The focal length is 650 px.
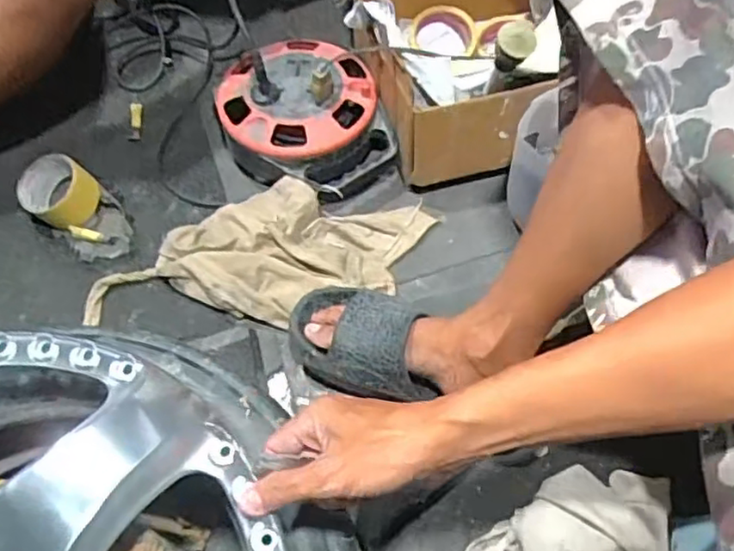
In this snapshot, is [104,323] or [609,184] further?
[104,323]

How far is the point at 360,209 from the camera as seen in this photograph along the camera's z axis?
0.840 m

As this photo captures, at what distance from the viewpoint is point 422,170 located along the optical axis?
2.744ft

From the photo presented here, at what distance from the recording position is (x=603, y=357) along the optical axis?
371 mm

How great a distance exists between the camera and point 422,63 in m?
0.756

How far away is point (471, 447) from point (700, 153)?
23.8cm

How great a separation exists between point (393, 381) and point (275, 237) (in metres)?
0.234

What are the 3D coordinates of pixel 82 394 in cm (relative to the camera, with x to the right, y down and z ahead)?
(-24.9, 10.4, 57.3)

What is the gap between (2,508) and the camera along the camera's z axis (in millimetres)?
392

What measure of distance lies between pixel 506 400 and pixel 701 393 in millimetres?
106

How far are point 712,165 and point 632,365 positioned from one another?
0.485 ft

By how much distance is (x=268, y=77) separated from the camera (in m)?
0.853

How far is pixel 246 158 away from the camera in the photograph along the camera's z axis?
2.823ft

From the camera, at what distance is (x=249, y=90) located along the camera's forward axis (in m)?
0.841

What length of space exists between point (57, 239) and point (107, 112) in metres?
0.217

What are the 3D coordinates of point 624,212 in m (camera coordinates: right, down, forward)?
(0.196, -0.048, 0.494)

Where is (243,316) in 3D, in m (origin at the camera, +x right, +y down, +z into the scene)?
(-0.144, 0.048, 0.764)

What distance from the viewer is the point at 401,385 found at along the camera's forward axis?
66.3 cm

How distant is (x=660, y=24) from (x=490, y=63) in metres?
0.430

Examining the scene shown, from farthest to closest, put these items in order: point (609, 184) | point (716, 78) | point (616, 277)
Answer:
point (616, 277)
point (609, 184)
point (716, 78)

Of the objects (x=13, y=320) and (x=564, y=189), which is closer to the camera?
(x=564, y=189)

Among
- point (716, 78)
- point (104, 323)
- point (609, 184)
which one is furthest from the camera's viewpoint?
point (104, 323)

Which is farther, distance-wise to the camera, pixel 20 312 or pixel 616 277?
pixel 20 312
